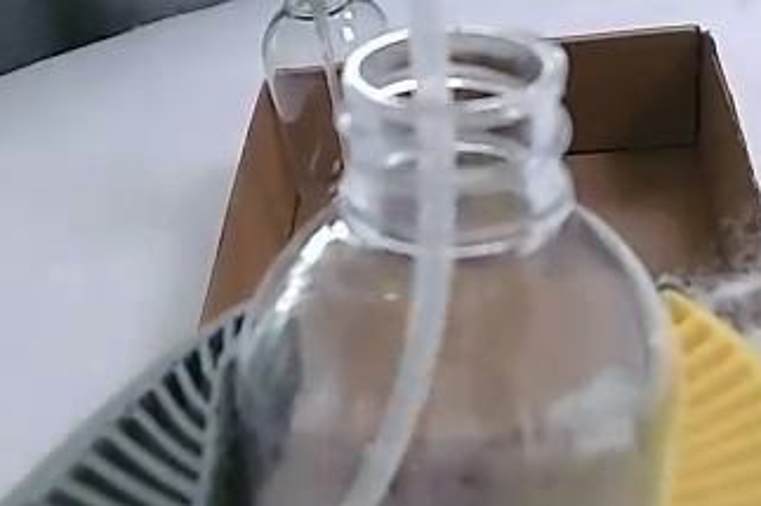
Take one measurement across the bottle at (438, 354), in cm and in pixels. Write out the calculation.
True span: about 5.2 cm
Edges: (239, 354), (672, 354)
Apparent span = 672 - 239 = 433 px
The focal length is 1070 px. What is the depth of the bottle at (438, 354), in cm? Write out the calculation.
Depth = focal length * true span / apparent span = 1070 * 5.2 / 433 = 12.8 cm
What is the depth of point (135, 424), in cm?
12.0
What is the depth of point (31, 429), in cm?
33.9
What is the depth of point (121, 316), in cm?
36.9
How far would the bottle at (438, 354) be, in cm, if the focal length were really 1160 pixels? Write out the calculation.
Depth = focal length * true span / apparent span = 1160 * 5.2 / 433 = 13.9 cm
